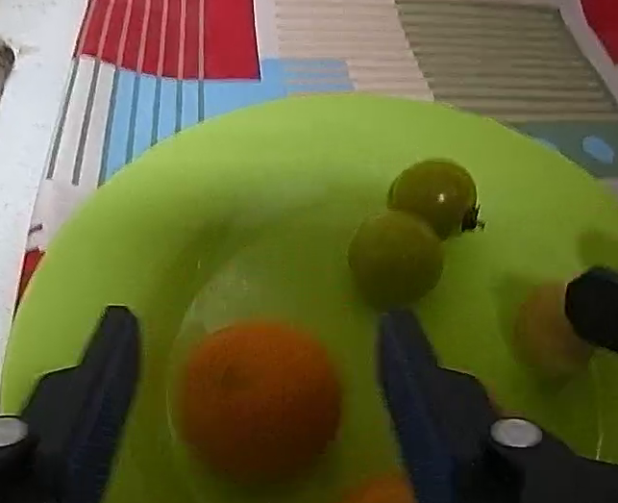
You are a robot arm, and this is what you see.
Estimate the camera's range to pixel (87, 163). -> Approx. 0.201 m.
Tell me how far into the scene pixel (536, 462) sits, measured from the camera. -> Approx. 0.075 m.
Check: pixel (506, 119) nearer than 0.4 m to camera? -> Yes.
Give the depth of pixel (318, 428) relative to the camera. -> Approx. 0.139 m.
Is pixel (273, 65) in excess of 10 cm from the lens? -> Yes.
